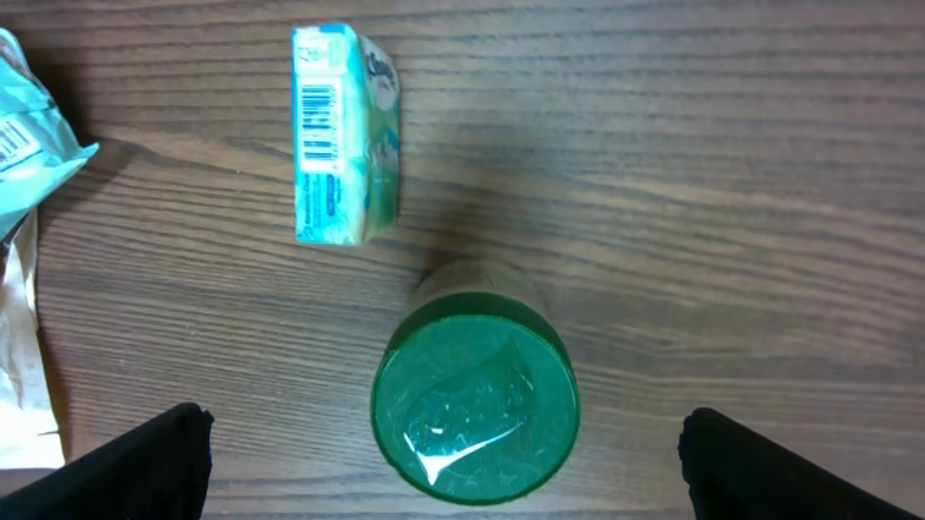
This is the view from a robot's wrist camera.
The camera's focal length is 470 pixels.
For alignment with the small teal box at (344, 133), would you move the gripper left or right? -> left
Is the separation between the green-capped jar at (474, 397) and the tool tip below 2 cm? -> Nope
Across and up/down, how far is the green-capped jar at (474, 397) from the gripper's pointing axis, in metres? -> 0.005 to the right, 0.027 down
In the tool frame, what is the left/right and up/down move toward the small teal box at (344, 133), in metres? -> 0.039 to the left, 0.043 up
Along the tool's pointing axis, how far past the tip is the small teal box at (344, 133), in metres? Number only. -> 0.091
